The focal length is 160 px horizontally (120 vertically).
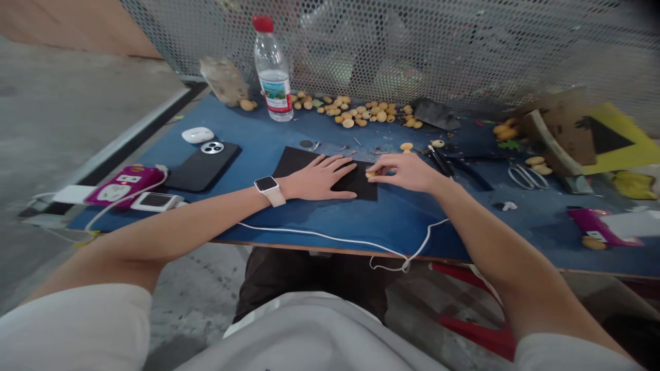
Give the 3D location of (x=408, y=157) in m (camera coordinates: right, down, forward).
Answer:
(0.148, -0.073, 0.292)

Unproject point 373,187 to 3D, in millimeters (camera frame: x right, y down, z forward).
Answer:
(100, -1, 348)

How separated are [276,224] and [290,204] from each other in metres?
0.05

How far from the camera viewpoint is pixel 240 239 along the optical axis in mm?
269

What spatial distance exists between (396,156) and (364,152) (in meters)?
0.11

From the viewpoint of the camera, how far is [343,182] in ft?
1.12

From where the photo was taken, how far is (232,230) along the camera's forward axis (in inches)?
10.76

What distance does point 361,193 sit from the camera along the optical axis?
336 mm

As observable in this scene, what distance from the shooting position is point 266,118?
44.7cm

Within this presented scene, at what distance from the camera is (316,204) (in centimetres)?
31.4

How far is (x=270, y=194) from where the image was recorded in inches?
10.00

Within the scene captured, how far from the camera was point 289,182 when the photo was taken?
284 mm

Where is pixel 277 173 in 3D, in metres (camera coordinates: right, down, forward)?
(-0.111, -0.043, 0.359)

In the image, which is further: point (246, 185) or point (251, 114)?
point (251, 114)

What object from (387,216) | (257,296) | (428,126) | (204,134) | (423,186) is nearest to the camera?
(423,186)

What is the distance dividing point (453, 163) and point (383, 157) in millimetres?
234

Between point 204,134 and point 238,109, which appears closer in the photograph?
point 204,134

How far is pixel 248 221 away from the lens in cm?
28.3

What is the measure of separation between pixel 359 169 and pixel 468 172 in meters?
0.29

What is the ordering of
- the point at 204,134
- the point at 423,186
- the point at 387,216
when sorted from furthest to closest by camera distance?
the point at 204,134 > the point at 387,216 > the point at 423,186

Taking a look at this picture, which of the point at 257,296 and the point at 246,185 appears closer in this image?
the point at 246,185

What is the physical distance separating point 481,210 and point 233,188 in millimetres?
440

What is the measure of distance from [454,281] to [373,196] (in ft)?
4.05
